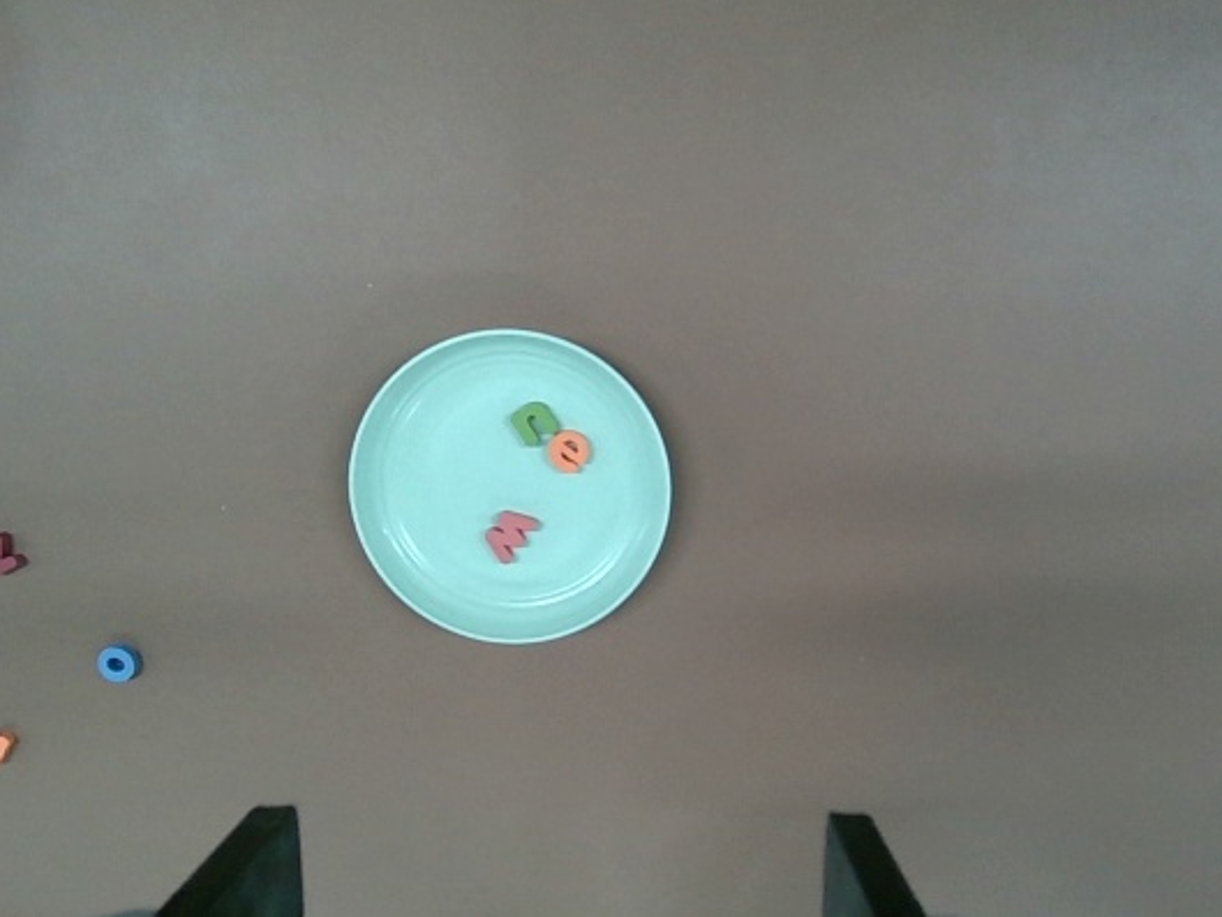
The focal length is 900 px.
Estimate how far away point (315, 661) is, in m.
0.607
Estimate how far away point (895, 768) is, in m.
0.625
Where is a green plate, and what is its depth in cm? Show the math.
Position in the image: (419, 576)
Edge pixels: (349, 486), (671, 486)
Size in the image = 671 − 349 = 322 px
Real size ≈ 19.9 cm
Distance = focal length × real size / size in the image = 900 × 19.9 / 322 = 55.6 cm
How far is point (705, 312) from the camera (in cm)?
55.1
